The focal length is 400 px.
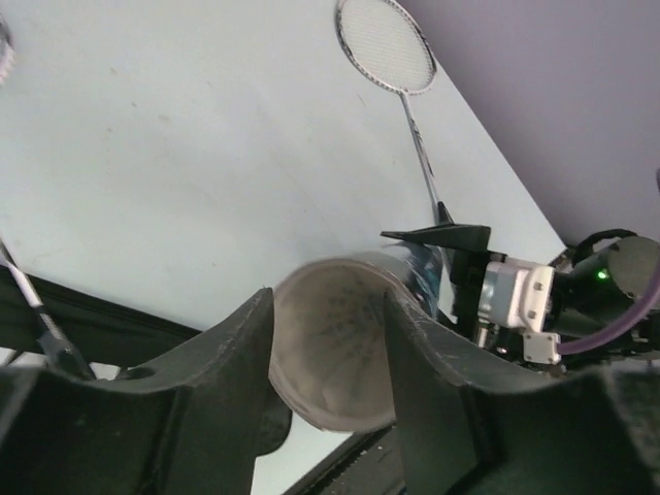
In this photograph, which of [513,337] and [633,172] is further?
[633,172]

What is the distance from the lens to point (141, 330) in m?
0.38

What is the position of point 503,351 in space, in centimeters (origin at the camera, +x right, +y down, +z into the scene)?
(12.7, 7.5, 29.8)

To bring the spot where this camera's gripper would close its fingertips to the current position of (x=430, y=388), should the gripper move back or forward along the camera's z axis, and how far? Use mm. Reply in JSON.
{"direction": "back", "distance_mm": 69}

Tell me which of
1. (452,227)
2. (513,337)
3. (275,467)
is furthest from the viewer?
(275,467)

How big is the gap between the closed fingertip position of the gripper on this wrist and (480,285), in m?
0.24

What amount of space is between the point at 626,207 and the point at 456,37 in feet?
1.49

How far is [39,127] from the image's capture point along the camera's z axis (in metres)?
0.42

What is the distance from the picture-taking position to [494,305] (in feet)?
0.93

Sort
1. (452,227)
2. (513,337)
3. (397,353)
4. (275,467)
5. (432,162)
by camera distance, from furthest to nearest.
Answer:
(432,162) > (275,467) > (452,227) > (513,337) > (397,353)

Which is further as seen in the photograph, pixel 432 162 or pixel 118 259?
pixel 432 162

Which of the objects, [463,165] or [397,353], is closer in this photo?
[397,353]

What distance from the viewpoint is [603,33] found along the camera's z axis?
2.057ft

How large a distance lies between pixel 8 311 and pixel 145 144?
0.22 meters

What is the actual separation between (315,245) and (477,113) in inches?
20.97

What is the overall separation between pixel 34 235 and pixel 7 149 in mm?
99

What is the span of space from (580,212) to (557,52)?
0.29 m

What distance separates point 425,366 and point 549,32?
2.613 feet

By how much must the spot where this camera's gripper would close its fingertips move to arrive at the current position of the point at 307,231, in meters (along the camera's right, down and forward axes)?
(-0.030, -0.042, 0.361)

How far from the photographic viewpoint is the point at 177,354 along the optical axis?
88 mm

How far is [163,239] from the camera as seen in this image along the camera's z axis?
0.43m

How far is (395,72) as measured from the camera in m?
0.71

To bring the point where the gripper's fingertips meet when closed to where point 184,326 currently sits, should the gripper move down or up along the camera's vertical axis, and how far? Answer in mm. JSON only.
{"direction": "down", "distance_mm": 58}

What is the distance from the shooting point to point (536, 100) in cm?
73.7

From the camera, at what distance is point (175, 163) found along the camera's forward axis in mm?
470

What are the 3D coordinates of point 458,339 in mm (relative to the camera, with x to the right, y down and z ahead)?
(30, 21, 97)

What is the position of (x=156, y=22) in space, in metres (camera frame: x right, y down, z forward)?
(-0.237, -0.306, 0.534)
